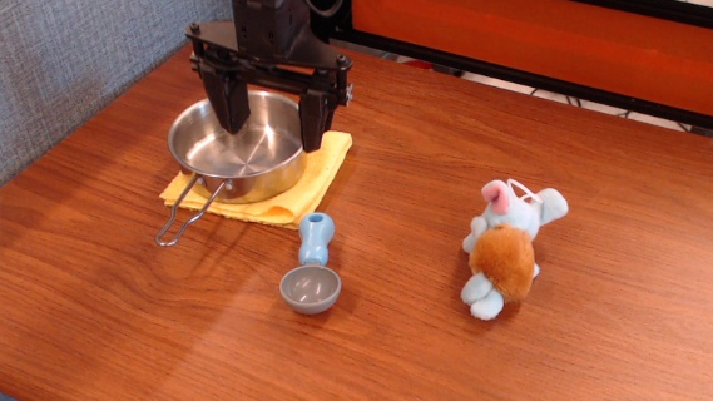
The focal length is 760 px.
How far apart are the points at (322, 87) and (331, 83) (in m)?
0.009
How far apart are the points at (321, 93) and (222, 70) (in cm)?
6.4
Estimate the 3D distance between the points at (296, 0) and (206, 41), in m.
0.060
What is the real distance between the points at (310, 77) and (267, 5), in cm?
5.7
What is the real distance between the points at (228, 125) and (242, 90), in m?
0.025
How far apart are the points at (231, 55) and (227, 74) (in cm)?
1.4
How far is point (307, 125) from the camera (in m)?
0.468
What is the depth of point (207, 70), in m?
0.457
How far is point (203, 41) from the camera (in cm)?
45.0
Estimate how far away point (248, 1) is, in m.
0.404
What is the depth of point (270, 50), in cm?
43.6
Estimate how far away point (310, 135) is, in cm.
47.4
